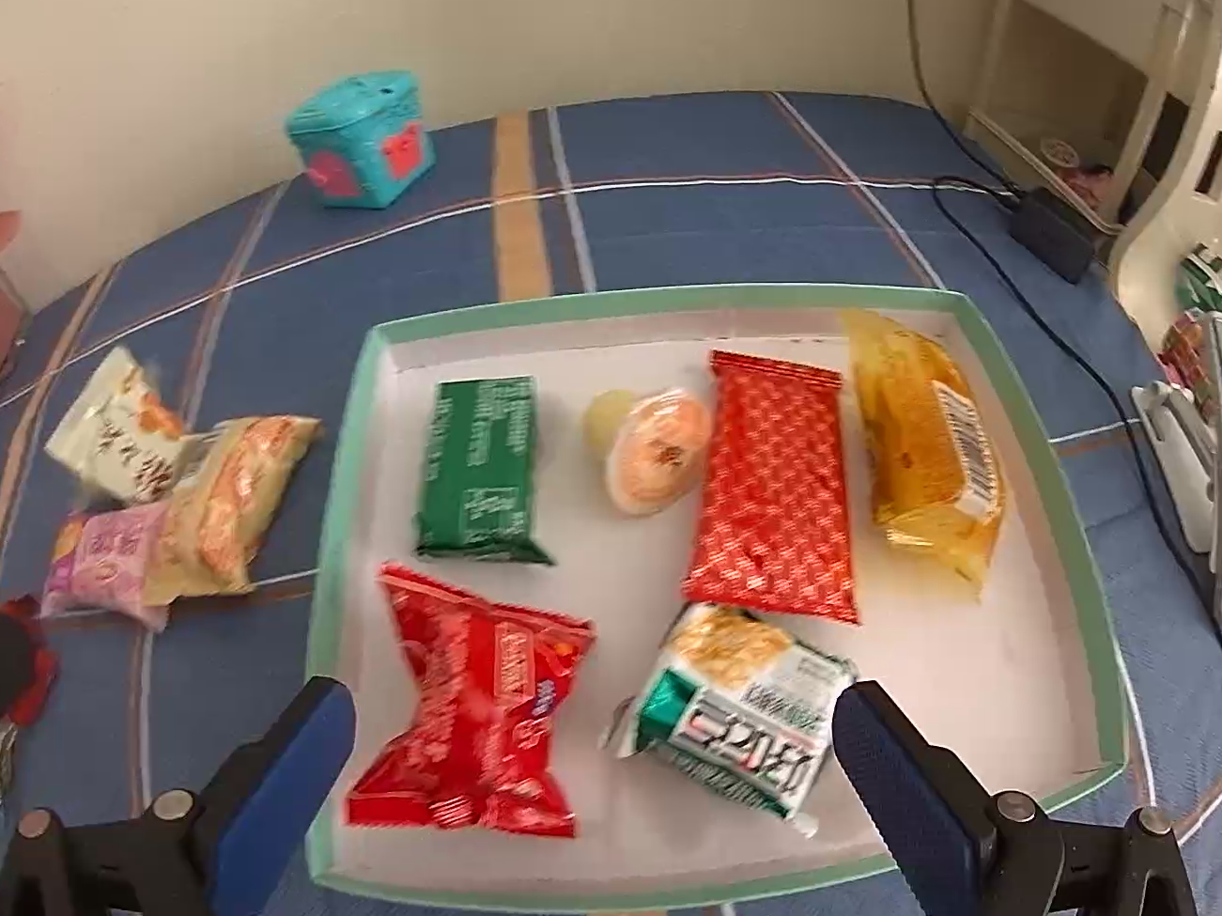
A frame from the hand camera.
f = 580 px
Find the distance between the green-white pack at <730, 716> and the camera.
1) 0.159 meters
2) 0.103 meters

1)

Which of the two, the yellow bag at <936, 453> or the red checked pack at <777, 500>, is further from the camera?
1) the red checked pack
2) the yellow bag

1)

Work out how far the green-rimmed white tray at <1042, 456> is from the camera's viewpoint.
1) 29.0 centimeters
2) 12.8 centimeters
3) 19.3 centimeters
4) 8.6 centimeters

3)

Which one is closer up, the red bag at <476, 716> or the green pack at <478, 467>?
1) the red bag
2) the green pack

1)

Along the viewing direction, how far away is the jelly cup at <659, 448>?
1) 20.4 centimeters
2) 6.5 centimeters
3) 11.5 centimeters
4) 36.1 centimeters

1)

